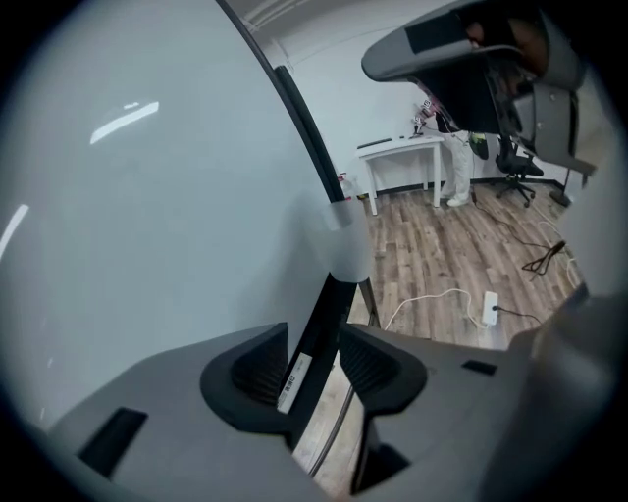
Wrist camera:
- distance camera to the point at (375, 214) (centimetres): 175.5
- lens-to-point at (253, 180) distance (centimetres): 13.1
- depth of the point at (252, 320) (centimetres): 12.5
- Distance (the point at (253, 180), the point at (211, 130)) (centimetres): 6.1
